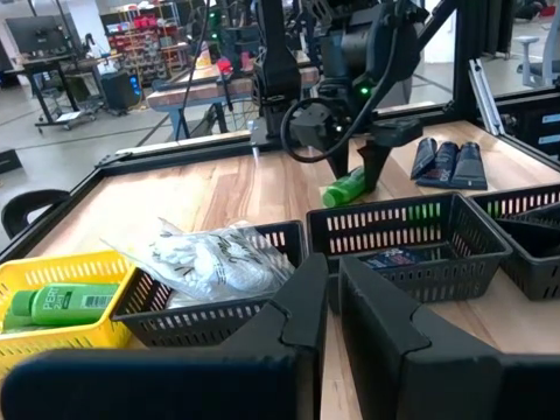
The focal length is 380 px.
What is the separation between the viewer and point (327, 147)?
45.6 cm

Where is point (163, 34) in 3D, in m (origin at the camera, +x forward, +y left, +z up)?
(3.975, 1.197, 1.818)

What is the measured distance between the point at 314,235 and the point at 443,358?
33.0 centimetres

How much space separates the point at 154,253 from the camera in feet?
1.018

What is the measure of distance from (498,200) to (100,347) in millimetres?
374

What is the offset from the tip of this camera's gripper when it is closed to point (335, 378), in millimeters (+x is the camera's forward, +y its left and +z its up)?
(158, -24, -100)

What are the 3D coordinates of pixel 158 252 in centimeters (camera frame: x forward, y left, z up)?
(31.0, 9.8, -3.5)

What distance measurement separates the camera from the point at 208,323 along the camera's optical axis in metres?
0.297

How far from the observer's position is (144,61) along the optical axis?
4.111m

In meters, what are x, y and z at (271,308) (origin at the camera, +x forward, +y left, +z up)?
(0.072, 0.002, -0.019)

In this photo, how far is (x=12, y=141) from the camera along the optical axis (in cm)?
449.5

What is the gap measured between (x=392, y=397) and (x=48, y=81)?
5.294 meters

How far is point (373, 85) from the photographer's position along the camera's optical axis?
42.0cm

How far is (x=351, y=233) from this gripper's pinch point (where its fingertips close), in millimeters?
283

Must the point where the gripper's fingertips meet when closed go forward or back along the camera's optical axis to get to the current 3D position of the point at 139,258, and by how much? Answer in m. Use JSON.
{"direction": "forward", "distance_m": 0.200}

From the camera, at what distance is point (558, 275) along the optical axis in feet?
0.888

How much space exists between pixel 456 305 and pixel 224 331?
0.191 m

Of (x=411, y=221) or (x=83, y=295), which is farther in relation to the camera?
(x=411, y=221)

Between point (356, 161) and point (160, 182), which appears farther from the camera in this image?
point (160, 182)

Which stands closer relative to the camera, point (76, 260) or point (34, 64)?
point (76, 260)

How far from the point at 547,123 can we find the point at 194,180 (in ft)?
2.254

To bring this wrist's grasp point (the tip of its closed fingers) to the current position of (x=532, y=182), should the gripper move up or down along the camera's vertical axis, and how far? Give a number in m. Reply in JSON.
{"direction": "up", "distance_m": 0.055}

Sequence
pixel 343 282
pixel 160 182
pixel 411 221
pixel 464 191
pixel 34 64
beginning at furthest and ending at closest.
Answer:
pixel 34 64 > pixel 160 182 > pixel 464 191 > pixel 411 221 > pixel 343 282

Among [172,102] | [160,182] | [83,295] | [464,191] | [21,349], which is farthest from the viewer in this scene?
[172,102]

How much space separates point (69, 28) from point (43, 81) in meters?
0.813

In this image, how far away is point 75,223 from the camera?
1.979 ft

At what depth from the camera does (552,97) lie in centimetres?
68.7
